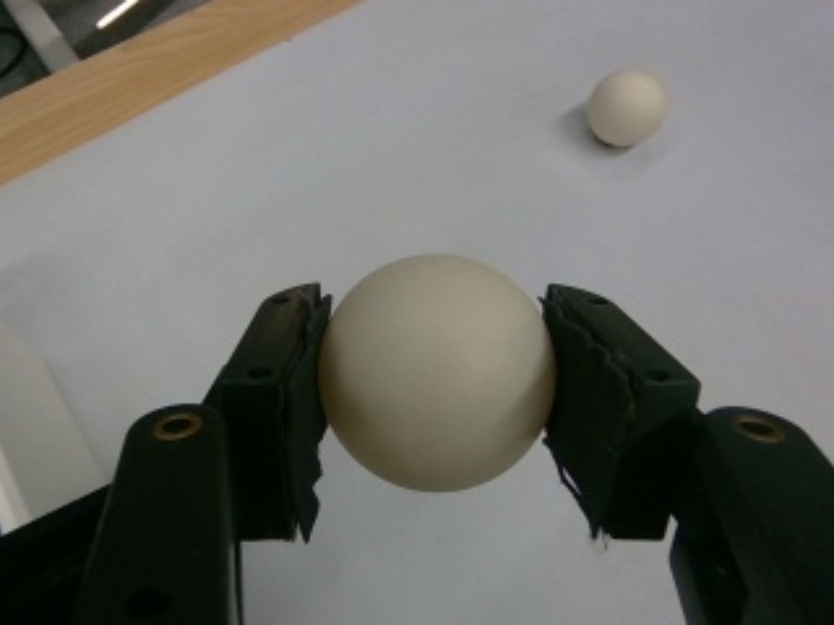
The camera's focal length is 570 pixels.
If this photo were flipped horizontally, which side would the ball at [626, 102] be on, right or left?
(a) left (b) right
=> (a)
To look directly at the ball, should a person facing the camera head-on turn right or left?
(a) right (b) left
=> (b)
